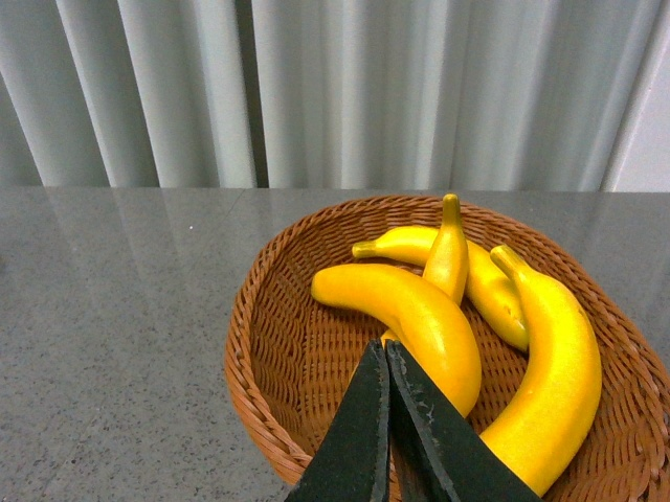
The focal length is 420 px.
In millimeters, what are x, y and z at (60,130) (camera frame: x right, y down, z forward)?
(-420, -192, 629)

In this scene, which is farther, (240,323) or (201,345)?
(201,345)

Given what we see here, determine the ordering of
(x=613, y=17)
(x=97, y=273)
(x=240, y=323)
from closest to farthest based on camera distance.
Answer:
(x=240, y=323), (x=97, y=273), (x=613, y=17)

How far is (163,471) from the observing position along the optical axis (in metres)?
0.25

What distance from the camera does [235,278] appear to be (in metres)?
0.42

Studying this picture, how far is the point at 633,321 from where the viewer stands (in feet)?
1.18

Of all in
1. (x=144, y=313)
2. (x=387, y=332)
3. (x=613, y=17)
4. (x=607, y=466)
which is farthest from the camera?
(x=613, y=17)

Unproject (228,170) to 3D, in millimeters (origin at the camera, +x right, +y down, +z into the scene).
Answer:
(-166, -133, 647)

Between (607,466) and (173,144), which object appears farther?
(173,144)

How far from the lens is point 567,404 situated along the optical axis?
218 millimetres

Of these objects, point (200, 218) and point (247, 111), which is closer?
point (200, 218)

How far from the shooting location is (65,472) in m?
0.25

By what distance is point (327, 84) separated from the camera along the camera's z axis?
601mm

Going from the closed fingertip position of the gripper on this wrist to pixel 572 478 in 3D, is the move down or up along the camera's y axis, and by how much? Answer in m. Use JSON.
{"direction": "down", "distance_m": 0.090}

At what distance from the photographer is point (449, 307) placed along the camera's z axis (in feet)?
0.82

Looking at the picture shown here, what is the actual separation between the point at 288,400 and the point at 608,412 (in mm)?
188

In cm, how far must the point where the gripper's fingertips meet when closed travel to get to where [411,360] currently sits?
1.4

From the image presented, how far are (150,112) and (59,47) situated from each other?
150 mm

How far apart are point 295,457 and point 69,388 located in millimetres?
213

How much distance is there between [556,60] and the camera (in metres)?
0.56

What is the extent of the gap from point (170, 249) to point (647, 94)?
2.111 ft

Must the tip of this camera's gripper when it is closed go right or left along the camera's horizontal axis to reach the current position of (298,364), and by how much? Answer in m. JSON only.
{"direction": "left", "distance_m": 0.035}

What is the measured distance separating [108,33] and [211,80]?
14.9cm

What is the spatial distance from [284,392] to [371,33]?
0.48m

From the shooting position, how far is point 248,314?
0.895 ft

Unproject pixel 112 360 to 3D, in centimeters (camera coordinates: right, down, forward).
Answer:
(-17.5, 8.2, 32.4)

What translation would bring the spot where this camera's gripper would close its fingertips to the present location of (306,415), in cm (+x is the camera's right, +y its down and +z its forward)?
(-2.7, 7.9, 16.5)
